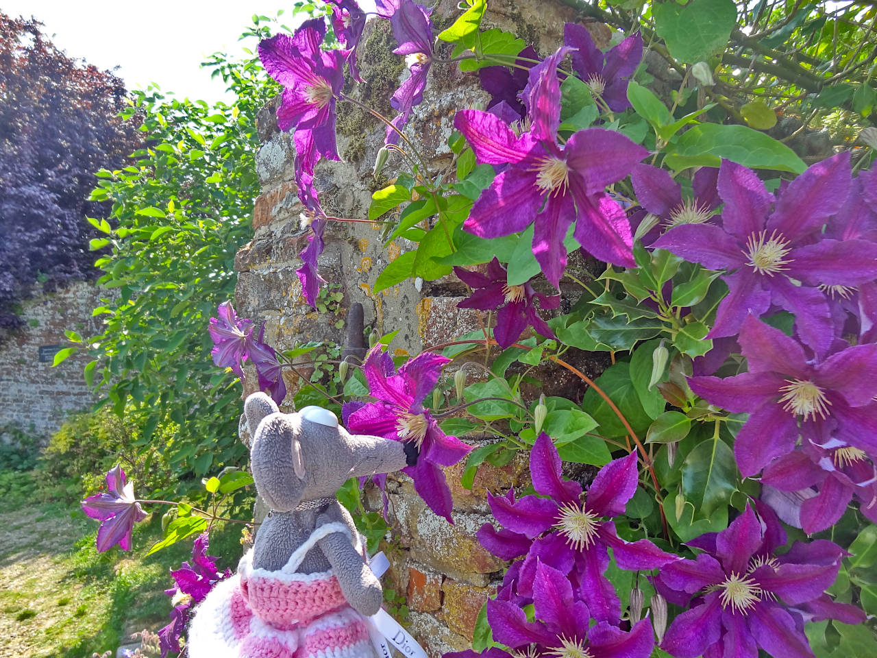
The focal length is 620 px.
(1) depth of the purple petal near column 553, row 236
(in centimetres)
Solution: ~36.9 centimetres
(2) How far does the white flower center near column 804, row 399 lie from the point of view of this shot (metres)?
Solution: ~0.337 metres
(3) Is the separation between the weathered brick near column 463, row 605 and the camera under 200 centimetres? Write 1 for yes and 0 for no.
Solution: 1
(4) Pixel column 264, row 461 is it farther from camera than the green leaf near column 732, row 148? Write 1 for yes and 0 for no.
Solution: 1
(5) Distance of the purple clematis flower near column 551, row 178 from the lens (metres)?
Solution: ~0.365 metres
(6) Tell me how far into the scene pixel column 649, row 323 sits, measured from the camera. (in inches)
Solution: ~17.3 inches
